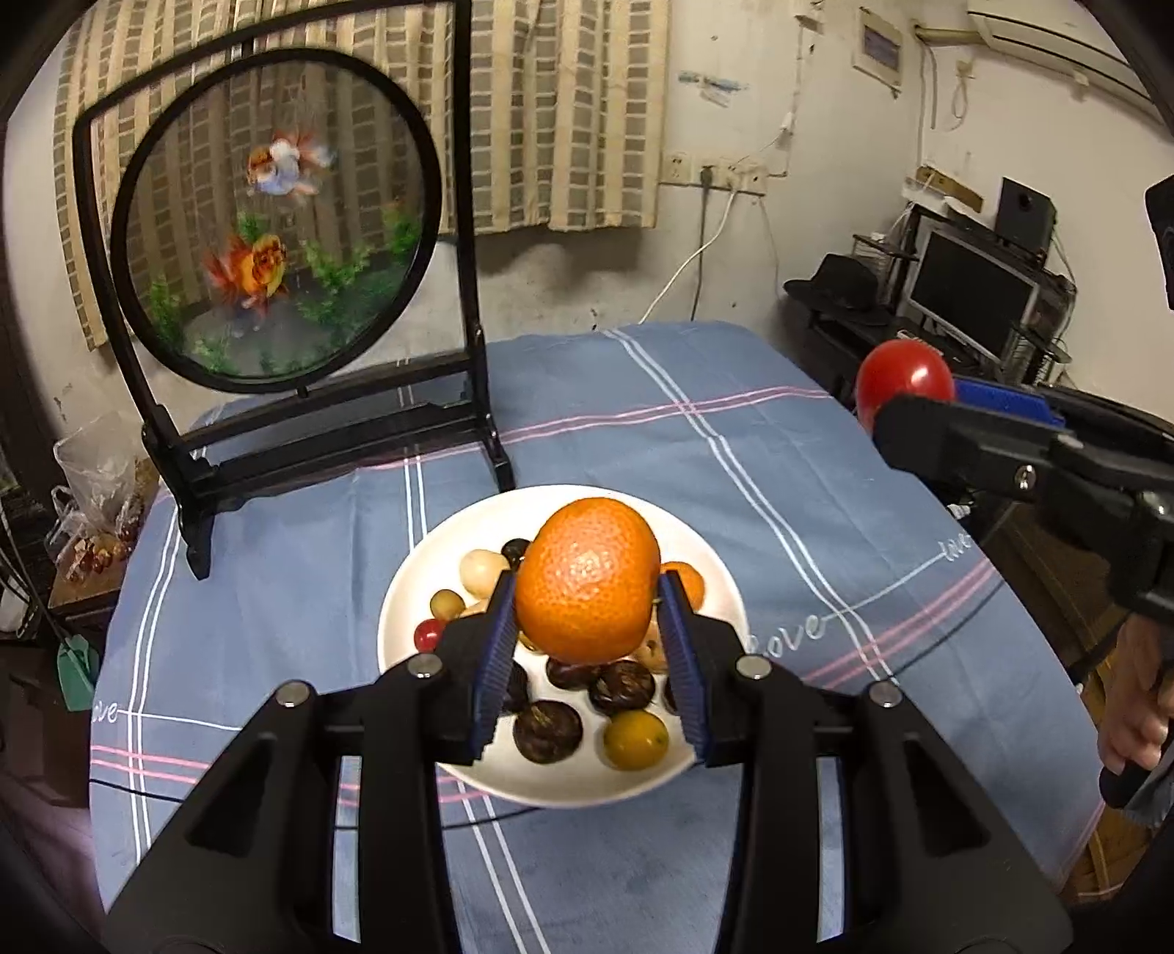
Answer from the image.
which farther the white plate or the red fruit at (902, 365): white plate
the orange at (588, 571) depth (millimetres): 99
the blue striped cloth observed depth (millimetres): 336
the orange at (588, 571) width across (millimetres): 33
